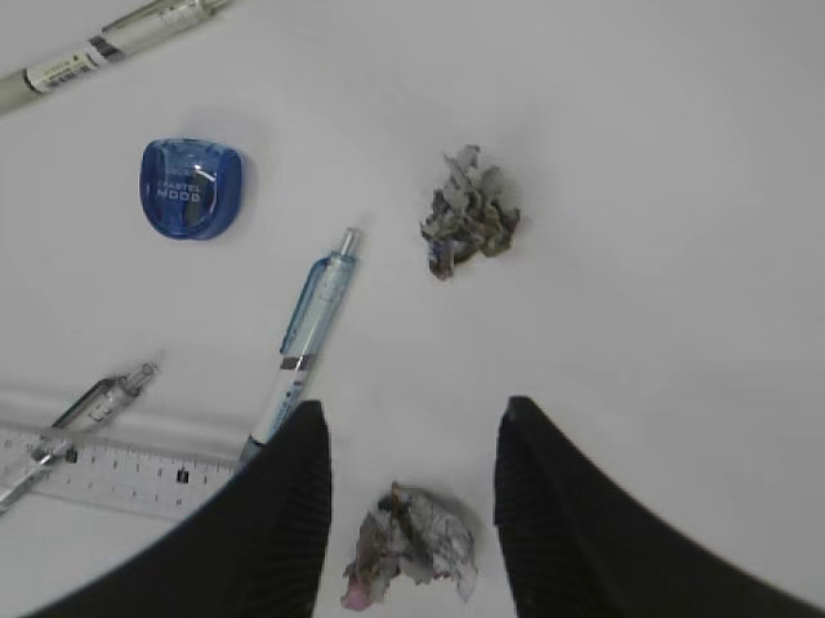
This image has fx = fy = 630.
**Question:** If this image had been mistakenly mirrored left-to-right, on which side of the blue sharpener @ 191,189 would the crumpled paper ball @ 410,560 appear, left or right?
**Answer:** left

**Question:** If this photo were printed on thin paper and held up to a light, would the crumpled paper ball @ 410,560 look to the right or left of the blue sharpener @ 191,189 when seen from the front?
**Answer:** right

